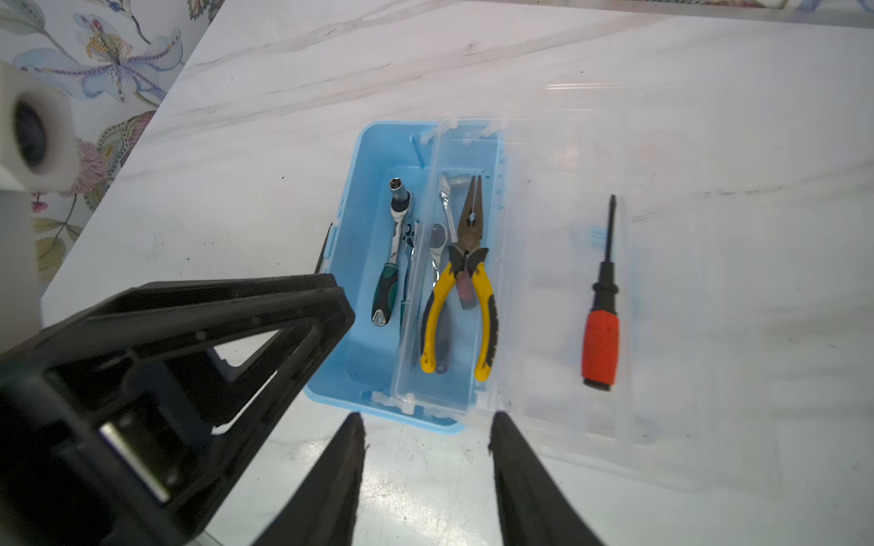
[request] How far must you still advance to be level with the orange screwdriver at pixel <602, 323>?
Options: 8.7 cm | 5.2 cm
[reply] 8.7 cm
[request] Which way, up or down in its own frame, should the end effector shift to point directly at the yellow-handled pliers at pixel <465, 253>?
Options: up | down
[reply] down
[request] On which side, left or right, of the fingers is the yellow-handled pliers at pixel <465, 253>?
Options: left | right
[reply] right
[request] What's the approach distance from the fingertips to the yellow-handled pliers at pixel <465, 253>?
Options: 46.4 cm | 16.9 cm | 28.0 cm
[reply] 16.9 cm
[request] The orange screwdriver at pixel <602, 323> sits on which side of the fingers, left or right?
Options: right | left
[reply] right
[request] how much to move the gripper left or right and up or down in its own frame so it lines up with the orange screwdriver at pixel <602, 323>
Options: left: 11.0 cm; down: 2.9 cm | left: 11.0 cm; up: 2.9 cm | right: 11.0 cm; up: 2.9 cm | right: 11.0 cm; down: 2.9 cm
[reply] right: 11.0 cm; down: 2.9 cm
